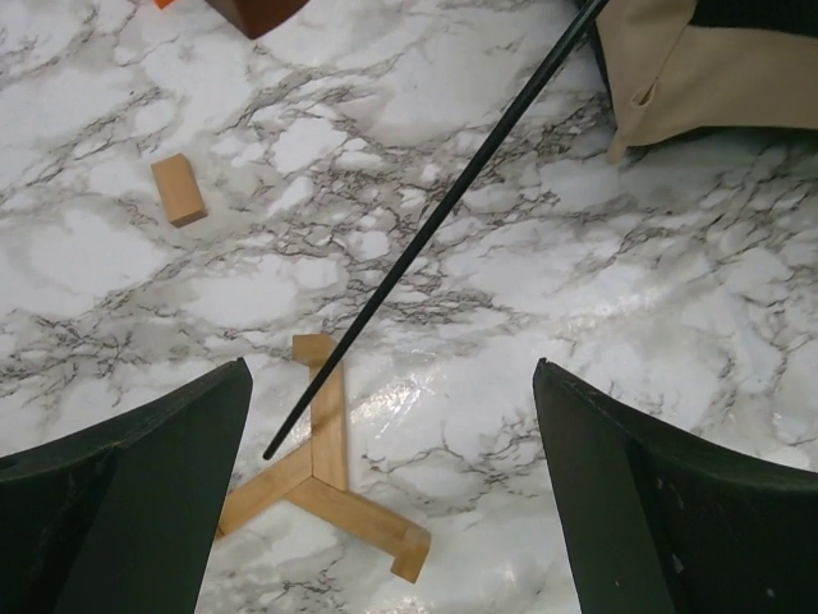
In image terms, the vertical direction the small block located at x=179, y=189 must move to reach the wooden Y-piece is down.
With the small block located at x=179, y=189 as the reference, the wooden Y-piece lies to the right in the picture.
